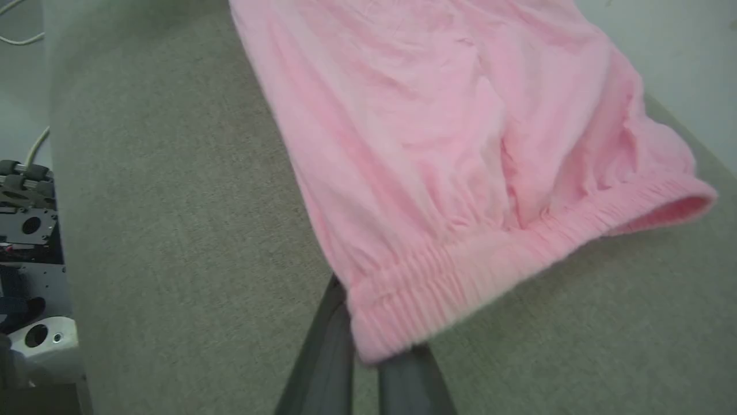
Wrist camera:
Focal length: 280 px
### need distance the surface at [63, 144] to the surface at [214, 31]
(in mm) Tell me briefly.
That's roughly 137 mm.

### The surface at [96, 259] is how far from the surface at [106, 220], in mm? Tell me briefly.
That's roughly 24 mm.

### the depth at the surface at [106, 220], in mm? Tell me briefly.
Depth: 168 mm.

### Give me the range from the camera to the surface at [484, 380]. (in mm) Tell me briefly.
Roughly 131 mm.

### I'd like to know the distance between the surface at [296, 346] and the surface at [185, 215]. (in mm) Tell me briefly.
The distance is about 98 mm.

### Depth reading at the surface at [63, 144], in mm? Tell me briefly.
194 mm from the camera.

### How far is the surface at [214, 31] from where the picture was taken, in mm? Tell me briefly.
Estimated at 213 mm.

